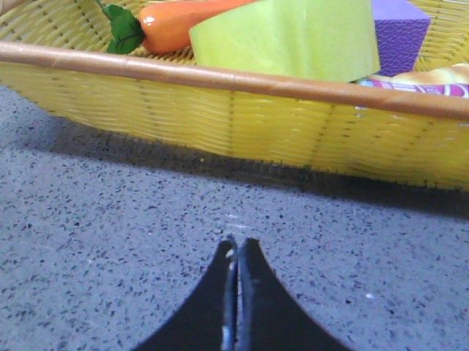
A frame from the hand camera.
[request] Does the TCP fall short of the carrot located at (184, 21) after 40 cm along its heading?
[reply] No
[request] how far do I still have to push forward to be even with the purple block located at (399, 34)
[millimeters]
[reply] 203 mm
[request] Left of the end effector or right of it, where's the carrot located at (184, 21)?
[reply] Left
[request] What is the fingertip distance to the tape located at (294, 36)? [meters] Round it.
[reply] 0.12 m
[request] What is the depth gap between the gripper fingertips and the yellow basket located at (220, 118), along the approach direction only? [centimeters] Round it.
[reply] 8 cm
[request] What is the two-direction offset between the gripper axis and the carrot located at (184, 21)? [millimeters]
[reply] 44 mm left, then 80 mm up
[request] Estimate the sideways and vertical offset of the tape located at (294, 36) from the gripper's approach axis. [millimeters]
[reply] 29 mm right, then 69 mm up
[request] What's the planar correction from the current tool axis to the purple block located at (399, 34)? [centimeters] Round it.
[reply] 13 cm right, then 7 cm up
